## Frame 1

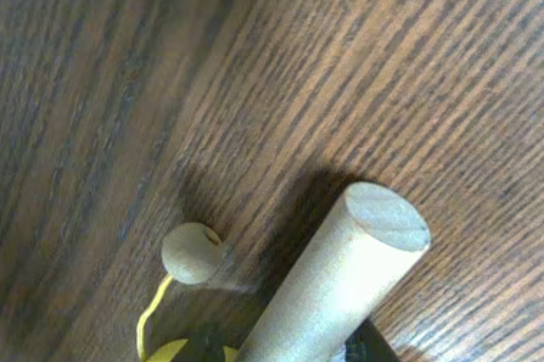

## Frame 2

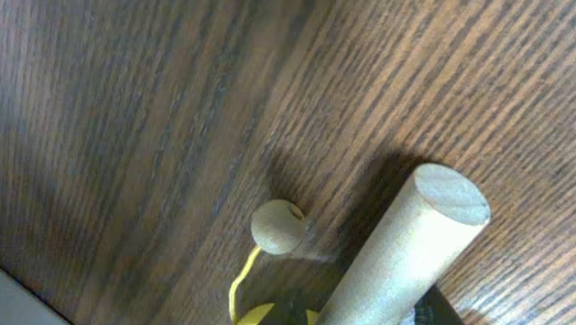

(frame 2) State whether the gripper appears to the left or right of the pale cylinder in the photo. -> left
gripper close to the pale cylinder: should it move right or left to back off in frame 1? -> left
